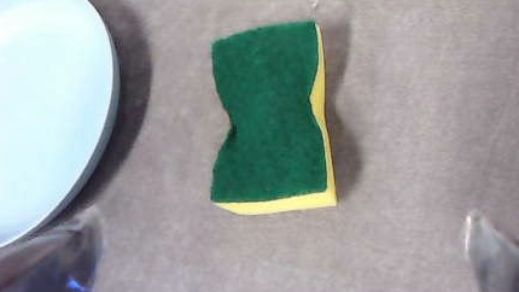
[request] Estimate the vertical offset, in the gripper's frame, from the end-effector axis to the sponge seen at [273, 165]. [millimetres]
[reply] It's 51 mm down.
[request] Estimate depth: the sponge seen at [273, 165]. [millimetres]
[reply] About 281 mm from the camera.
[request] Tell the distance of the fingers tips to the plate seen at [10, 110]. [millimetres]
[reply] About 341 mm straight-line.
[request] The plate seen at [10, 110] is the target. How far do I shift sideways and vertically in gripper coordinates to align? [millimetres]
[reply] You'd move 204 mm left and 66 mm down.
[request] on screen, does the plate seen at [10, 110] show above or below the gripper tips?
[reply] The plate seen at [10, 110] appears above the gripper tips in the picture.
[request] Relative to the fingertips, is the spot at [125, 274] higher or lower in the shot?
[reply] The spot at [125, 274] is lower in the shot.
